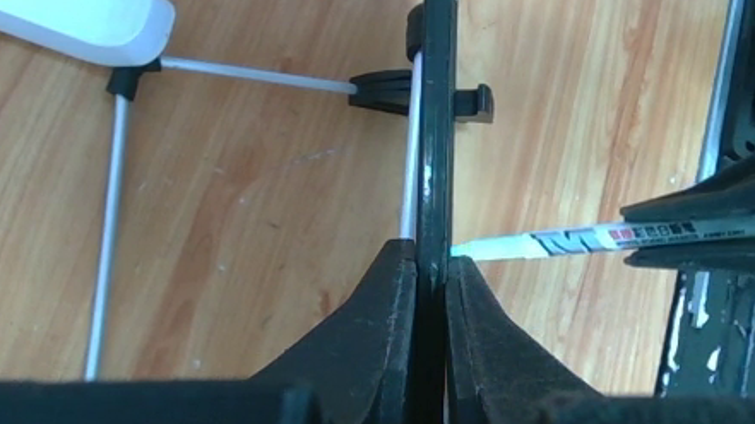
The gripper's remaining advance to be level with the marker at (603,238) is 7.2 centimeters.
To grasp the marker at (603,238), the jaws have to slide right.
